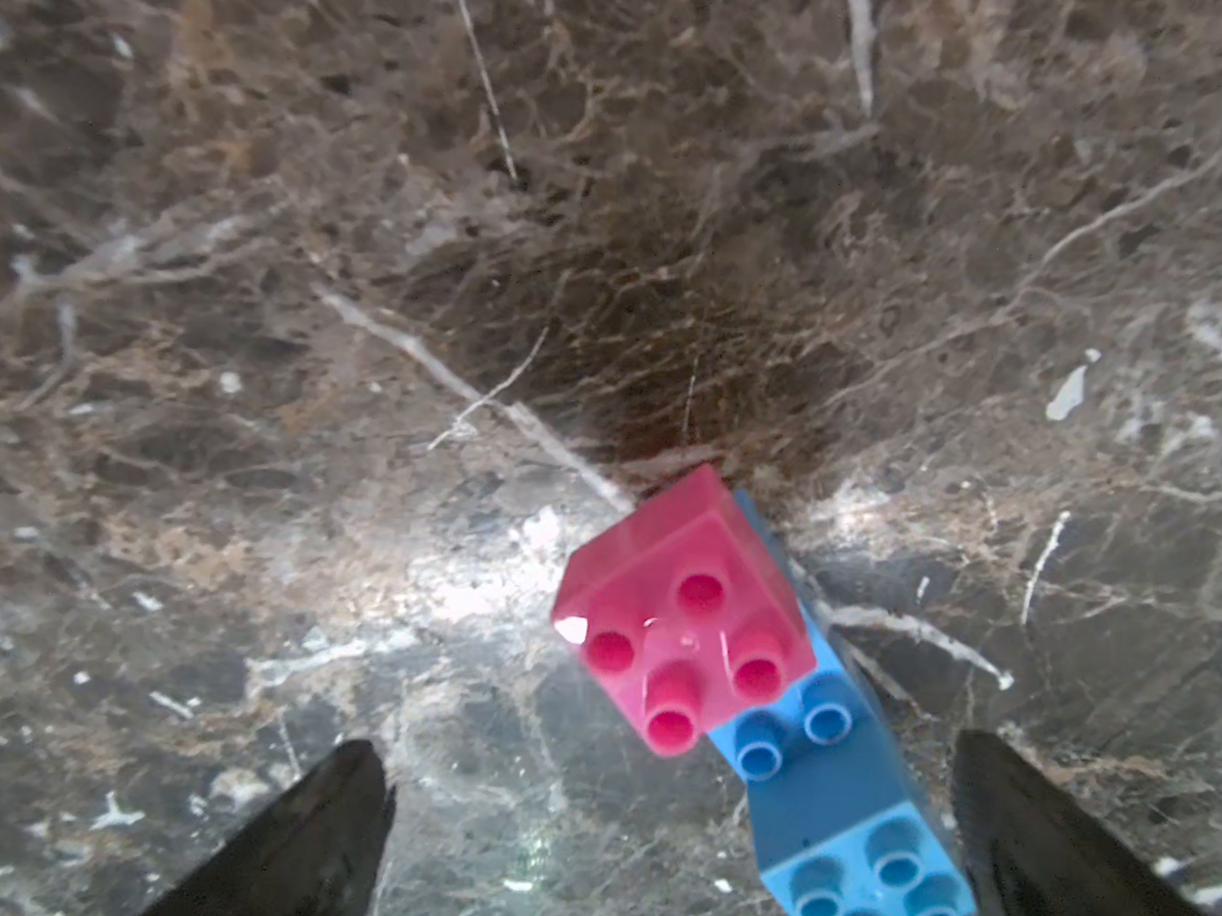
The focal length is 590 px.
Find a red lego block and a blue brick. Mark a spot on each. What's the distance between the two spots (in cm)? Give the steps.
Red lego block: pixel (680, 620), depth ≈ 9.1 cm
Blue brick: pixel (850, 851), depth ≈ 11.0 cm
Difference in the image plane ≈ 5.6 cm
Depth difference = 11.0 − 9.1 = 1.9 cm
Distance = √(difference in the image plane² + depth difference²) = √(5.6² + 1.9²) = 5.9 cm
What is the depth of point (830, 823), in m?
0.111
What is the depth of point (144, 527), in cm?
12.9
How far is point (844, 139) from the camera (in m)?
0.107
